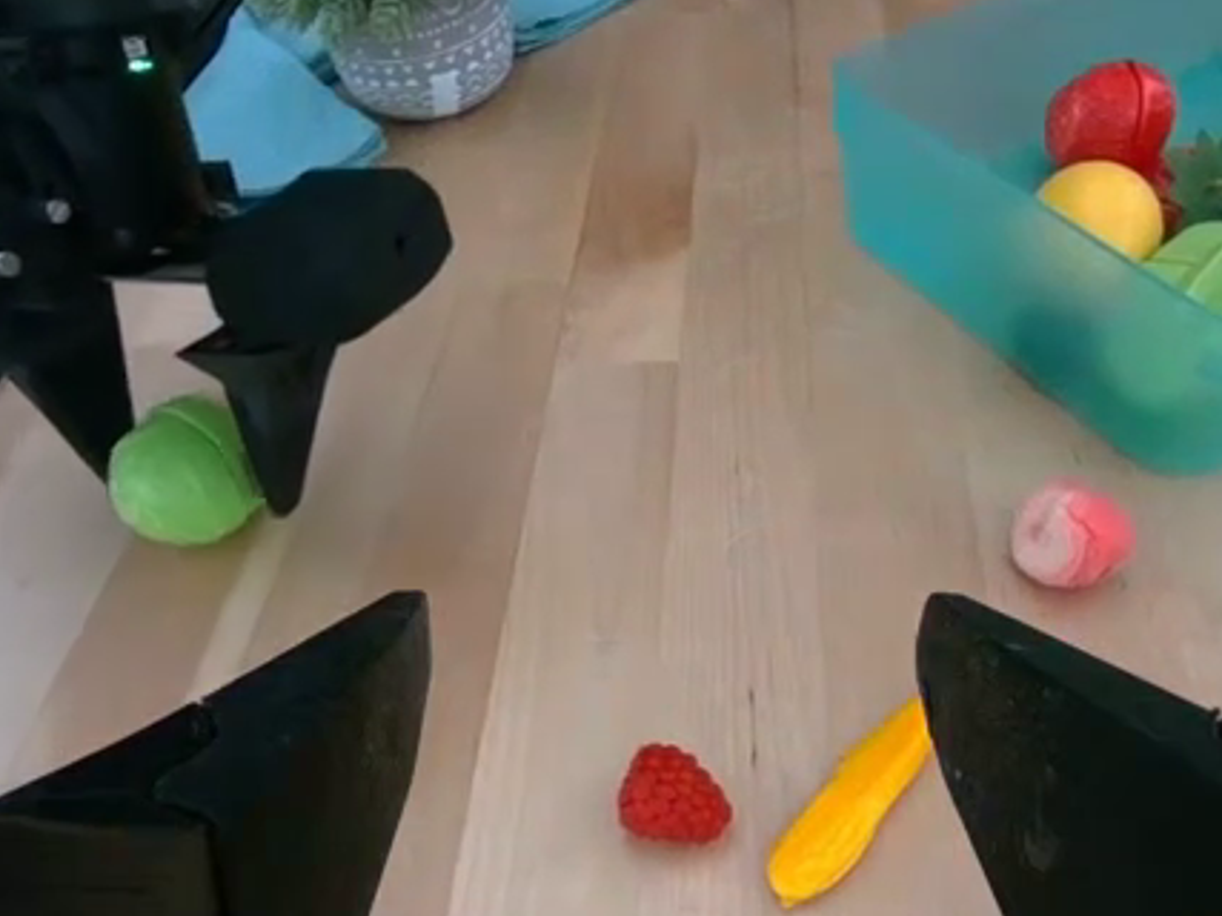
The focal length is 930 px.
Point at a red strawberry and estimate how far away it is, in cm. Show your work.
Pixel: (673, 802)
Edges: (619, 794), (722, 794)
Size in pixels = 722 − 619 = 103 px
Actual size ≈ 2.5 cm
Distance = focal length × actual size ÷ size in pixels = 930 × 2.5 ÷ 103 = 22.6 cm
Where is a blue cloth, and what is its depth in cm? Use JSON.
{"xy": [279, 124], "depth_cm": 46.7}
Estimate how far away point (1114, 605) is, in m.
0.25
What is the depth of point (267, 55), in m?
0.51
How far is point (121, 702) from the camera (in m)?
0.27
